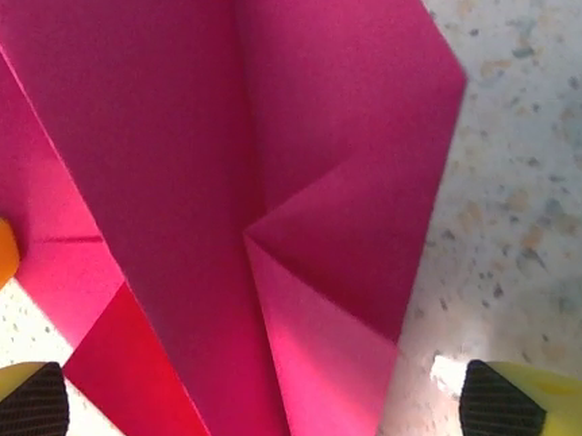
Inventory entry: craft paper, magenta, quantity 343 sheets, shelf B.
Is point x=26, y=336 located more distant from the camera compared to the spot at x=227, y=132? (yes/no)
yes
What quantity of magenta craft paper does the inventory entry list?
343 sheets
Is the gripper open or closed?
It's open.
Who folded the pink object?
Can't tell from the photo.
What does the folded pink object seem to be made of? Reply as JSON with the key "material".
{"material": "paper"}
